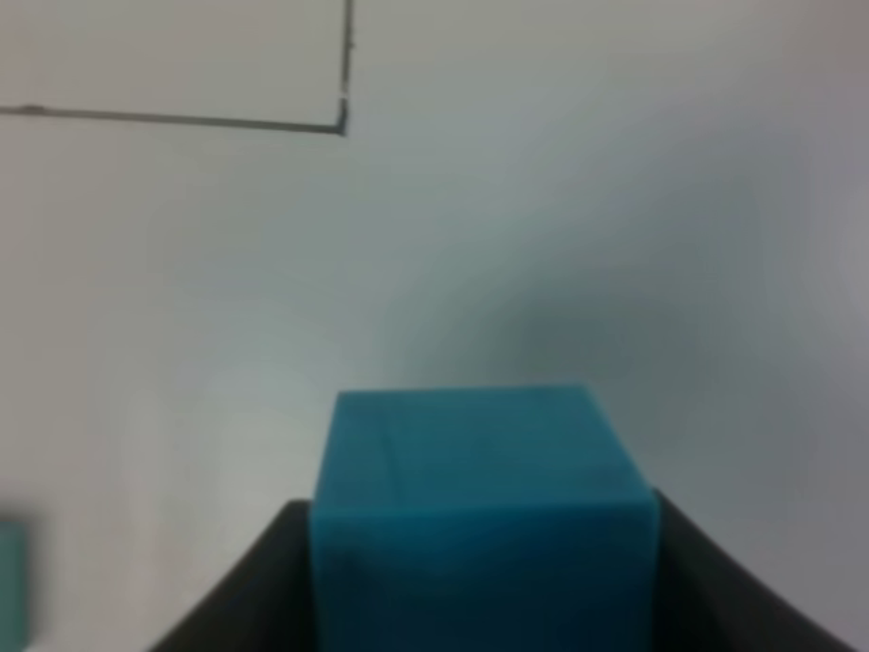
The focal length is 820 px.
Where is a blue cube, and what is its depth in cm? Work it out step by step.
Position in the image: (484, 519)
Endpoints: (311, 519), (657, 519)
Apparent size = 657 − 311 = 346 px
True size ≈ 4.3 cm
Distance from the camera = focal length × true size / apparent size = 820 × 4.3 / 346 = 10.2 cm
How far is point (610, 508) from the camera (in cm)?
9.9
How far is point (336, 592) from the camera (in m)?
0.10
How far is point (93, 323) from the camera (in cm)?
24.8
